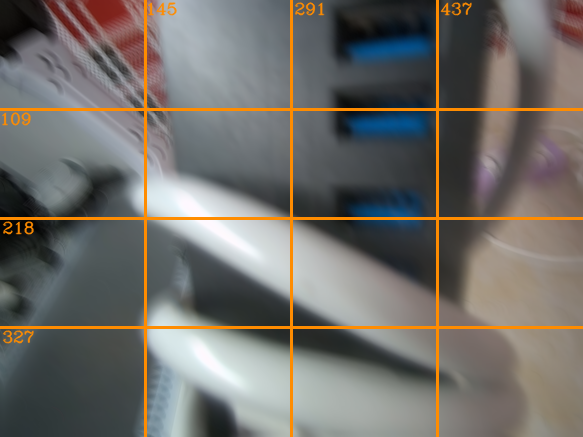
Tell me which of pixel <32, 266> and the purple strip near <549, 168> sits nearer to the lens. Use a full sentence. Comparing how far pixel <32, 266> and the purple strip near <549, 168> are from the camera, the nearer is the purple strip near <549, 168>.
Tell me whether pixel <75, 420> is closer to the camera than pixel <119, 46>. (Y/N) Y
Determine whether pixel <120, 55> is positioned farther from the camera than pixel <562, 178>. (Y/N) Y
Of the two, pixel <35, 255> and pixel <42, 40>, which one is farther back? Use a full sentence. When pixel <35, 255> and pixel <42, 40> are compared by camera distance, the farther is pixel <35, 255>.
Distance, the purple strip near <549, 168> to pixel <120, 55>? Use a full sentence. The Euclidean distance from the purple strip near <549, 168> to pixel <120, 55> measures 0.817 metres.
